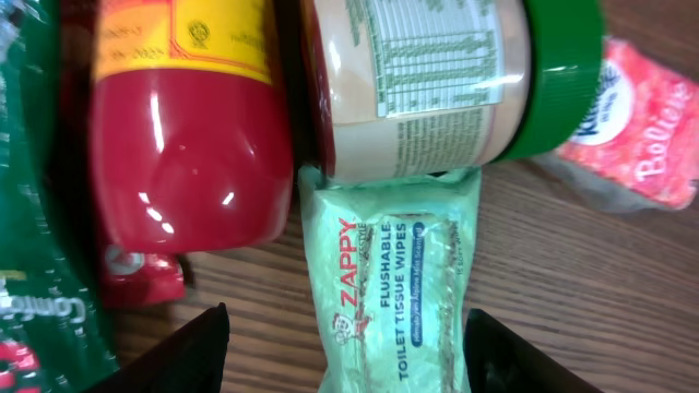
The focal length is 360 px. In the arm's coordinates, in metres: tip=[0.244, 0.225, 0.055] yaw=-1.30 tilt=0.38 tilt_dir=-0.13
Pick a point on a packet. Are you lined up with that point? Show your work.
Packet: at (389, 229)
Where the gripper would land: (329, 276)
Error right in the image ≈ 0.022 m
Error up in the image ≈ 0.019 m
Image right, in the arm's axes = (cos(yaw), sin(yaw)) = (cos(-1.30), sin(-1.30)) = (0.267, -0.964)
Image up, in the arm's axes = (-sin(yaw), cos(yaw)) = (0.964, 0.267)
Move = error right × image right + error up × image up = 0.022 × (0.267, -0.964) + 0.019 × (0.964, 0.267) = (0.024, -0.016) m
New position = tip + move = (0.244, 0.225) + (0.024, -0.016) = (0.268, 0.209) m
Distance to move = √(0.024² + (-0.016)²) = 0.029 m
Lined up (within 0.02 m)? 0.029 ≥ 0.02, so no
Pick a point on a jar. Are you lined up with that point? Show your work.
Jar: at (454, 80)
Where the gripper would land: (329, 276)
Error right in the image ≈ 0.030 m
Error up in the image ≈ 0.065 m
Image right, in the arm's axes = (cos(yaw), sin(yaw)) = (cos(-1.30), sin(-1.30)) = (0.267, -0.964)
Image up, in the arm's axes = (-sin(yaw), cos(yaw)) = (0.964, 0.267)
Move = error right × image right + error up × image up = 0.030 × (0.267, -0.964) + 0.065 × (0.964, 0.267) = (0.071, -0.012) m
New position = tip + move = (0.244, 0.225) + (0.071, -0.012) = (0.315, 0.213) m
Distance to move = √(0.071² + (-0.012)²) = 0.072 m
Lined up (within 0.02 m)? 0.072 ≥ 0.02, so no
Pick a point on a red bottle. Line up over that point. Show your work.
Red bottle: at (192, 165)
Where the gripper would land: (329, 276)
Error right in the image ≈ -0.041 m
Error up in the image ≈ 0.043 m
Image right, in the arm's axes = (cos(yaw), sin(yaw)) = (cos(-1.30), sin(-1.30)) = (0.267, -0.964)
Image up, in the arm's axes = (-sin(yaw), cos(yaw)) = (0.964, 0.267)
Move = error right × image right + error up × image up = -0.041 × (0.267, -0.964) + 0.043 × (0.964, 0.267) = (0.031, 0.051) m
New position = tip + move = (0.244, 0.225) + (0.031, 0.051) = (0.275, 0.276) m
Distance to move = √(0.031² + 0.051²) = 0.060 m
Lined up before the move (within 0.02 m)? 0.060 ≥ 0.02, so no
